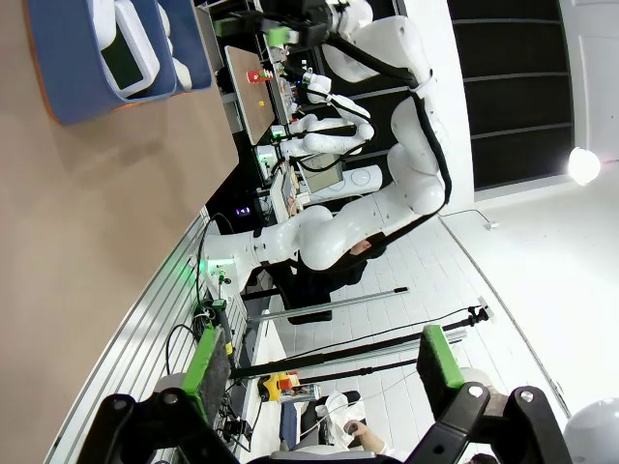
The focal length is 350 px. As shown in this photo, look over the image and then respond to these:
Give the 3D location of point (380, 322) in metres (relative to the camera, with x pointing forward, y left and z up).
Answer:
(3.001, -0.635, -0.755)

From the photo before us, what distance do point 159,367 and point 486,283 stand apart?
3.047m

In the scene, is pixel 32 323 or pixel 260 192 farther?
pixel 260 192

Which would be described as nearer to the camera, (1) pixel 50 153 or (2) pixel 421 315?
(1) pixel 50 153

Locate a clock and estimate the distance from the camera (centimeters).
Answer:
(131, 53), 37.2 centimeters

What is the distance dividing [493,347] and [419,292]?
97.5 cm

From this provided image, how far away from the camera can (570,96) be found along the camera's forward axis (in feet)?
12.071

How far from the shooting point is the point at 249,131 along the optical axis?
5.947 ft

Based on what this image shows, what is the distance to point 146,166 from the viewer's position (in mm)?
514

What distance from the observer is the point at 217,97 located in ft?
3.158

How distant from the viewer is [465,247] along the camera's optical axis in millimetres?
3527

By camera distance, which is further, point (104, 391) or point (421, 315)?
point (421, 315)

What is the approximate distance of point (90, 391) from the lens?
1.459 feet

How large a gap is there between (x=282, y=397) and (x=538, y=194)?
4364 mm

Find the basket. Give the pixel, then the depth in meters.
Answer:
(68,92), 0.288 meters

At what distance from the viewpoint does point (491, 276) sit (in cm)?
303.0

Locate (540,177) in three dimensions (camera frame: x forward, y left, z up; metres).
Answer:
(4.204, -3.308, 0.856)

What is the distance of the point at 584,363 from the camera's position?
1.881 meters

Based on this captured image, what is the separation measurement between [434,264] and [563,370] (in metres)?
1.774
